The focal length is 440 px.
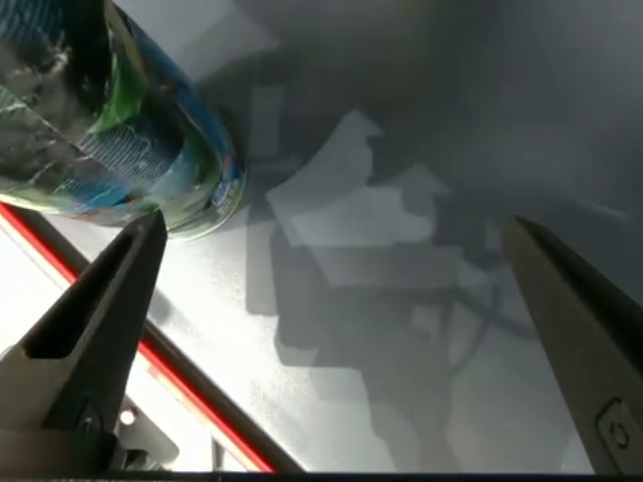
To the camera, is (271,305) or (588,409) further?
(271,305)

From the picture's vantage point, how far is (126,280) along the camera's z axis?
96 millimetres

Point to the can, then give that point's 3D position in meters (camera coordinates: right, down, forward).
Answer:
[81,121], at (-0.049, -0.025, 0.088)

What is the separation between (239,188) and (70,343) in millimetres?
133

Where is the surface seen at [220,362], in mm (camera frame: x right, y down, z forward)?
(-48, 58, 208)

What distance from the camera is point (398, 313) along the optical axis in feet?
0.704

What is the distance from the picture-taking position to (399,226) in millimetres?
218

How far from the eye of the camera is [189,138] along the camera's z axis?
141mm

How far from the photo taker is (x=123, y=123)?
102 mm

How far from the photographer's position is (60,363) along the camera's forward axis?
73 millimetres

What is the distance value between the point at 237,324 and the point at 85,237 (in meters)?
0.085

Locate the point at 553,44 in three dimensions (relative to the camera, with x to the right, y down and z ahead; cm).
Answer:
(12.1, -10.2, 23.1)

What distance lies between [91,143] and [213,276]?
122 millimetres

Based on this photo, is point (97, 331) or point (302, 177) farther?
point (302, 177)

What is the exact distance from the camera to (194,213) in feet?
0.583

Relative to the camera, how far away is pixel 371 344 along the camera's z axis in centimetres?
21.3

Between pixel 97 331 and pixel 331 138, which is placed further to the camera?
pixel 331 138

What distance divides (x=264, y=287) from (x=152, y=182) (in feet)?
0.306
